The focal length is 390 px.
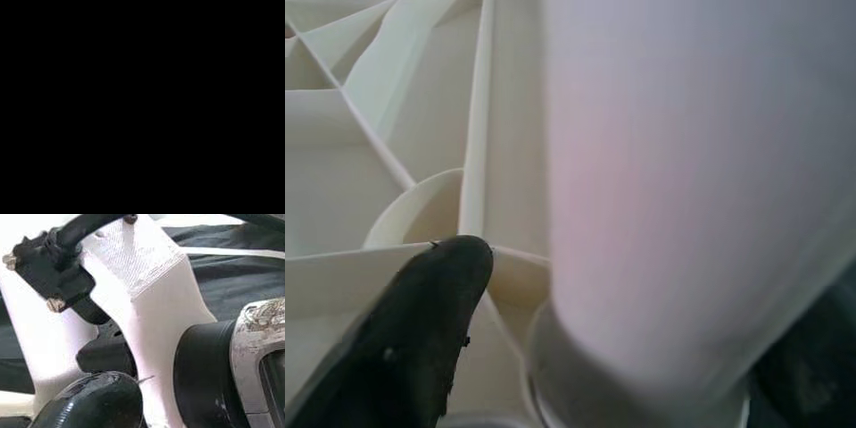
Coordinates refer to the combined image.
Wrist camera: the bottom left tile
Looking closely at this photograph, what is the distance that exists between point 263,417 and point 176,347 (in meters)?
0.040

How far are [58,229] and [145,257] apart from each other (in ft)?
0.090

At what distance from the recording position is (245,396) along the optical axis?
125 millimetres

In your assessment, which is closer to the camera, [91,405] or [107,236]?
[91,405]

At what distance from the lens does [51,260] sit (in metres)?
0.125

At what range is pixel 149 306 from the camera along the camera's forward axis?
0.422ft

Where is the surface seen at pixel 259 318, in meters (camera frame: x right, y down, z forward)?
(0.039, -0.001, 0.128)

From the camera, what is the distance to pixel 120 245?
12.8 cm

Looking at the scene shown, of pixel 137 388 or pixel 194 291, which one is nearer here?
pixel 137 388

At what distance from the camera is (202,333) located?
140mm

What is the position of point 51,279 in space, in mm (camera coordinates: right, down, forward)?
(-28, -13, 129)

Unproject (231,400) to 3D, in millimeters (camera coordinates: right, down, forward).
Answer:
(30, 27, 128)

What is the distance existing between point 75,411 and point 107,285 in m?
0.055

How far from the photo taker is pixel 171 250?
14.1 cm

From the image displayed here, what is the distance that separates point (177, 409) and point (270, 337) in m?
0.043

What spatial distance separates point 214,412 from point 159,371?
0.078ft

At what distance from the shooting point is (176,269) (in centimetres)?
13.9

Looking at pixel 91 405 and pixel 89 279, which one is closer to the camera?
pixel 91 405

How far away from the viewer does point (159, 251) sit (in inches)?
5.39

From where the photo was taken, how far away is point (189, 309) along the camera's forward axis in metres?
0.147

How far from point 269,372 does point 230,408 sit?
0.019 metres
